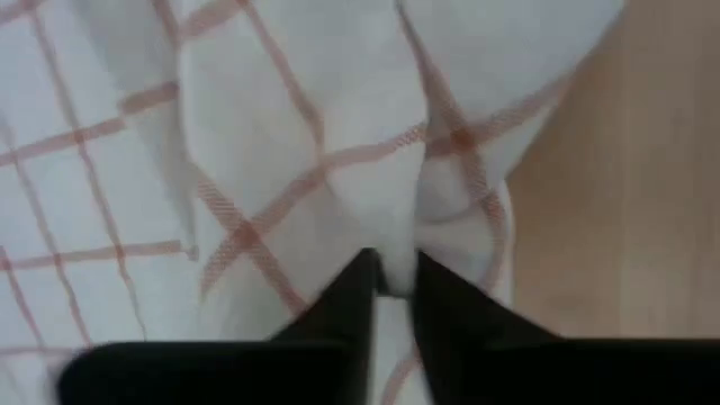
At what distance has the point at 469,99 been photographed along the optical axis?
0.11m

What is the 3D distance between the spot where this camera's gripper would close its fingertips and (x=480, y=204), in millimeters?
36

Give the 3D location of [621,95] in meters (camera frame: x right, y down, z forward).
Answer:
(0.077, -0.032, 0.105)

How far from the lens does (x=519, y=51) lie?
10.6 centimetres

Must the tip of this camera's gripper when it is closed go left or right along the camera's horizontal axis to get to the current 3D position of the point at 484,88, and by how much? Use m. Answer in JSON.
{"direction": "right", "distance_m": 0.028}

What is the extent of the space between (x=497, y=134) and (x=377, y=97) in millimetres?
40

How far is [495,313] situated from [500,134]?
6.5 cm

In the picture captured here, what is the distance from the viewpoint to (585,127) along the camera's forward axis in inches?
4.31

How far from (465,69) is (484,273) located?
2.58 inches

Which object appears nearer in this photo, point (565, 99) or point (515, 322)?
point (515, 322)

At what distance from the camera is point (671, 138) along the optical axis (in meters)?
0.10

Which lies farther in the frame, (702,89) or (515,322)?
(702,89)

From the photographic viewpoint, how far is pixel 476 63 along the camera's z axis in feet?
0.36

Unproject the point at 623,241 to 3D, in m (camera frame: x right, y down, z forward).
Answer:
(0.088, 0.012, 0.118)

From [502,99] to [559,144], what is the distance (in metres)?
0.02

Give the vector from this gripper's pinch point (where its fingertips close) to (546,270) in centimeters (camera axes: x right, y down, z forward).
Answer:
(5.7, 0.5, 1.9)

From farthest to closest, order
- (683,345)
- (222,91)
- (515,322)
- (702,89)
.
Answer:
(222,91) → (702,89) → (515,322) → (683,345)

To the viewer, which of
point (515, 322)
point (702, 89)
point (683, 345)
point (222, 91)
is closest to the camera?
point (683, 345)

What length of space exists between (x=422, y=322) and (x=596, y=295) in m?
0.08

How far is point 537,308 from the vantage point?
0.428 feet

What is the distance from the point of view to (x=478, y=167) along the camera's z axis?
4.55 inches

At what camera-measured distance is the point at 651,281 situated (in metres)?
0.12

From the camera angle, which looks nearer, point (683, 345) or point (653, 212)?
point (683, 345)

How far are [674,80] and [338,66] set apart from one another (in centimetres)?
9.7

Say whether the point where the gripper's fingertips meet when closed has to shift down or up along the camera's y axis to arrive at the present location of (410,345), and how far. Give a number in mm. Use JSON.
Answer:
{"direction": "down", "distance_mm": 31}

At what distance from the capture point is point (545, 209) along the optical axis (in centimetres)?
11.8

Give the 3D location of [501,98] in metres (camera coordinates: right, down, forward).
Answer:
(0.044, -0.032, 0.110)
